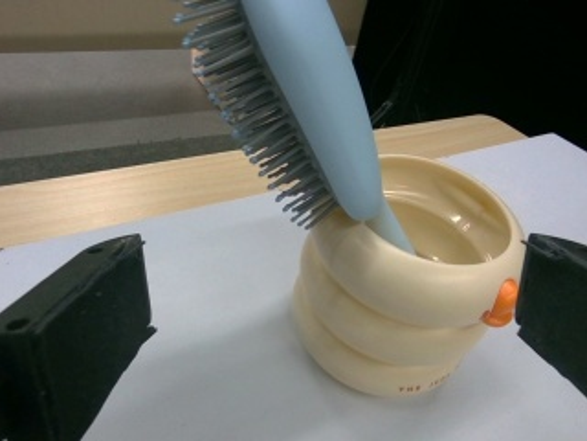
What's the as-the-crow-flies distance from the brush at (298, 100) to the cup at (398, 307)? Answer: The brush at (298, 100) and the cup at (398, 307) sit about 3.7 inches from each other.
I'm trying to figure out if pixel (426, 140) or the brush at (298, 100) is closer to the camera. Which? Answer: Between the brush at (298, 100) and pixel (426, 140), the nearer to the camera turns out to be the brush at (298, 100).
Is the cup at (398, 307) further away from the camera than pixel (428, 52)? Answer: no
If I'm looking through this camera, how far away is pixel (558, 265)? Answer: From the lens, pixel (558, 265) is about 3.2 inches away.
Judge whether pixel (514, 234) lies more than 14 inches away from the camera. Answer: no
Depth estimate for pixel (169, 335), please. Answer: In camera coordinates, pixel (169, 335) has a depth of 9.1 inches.
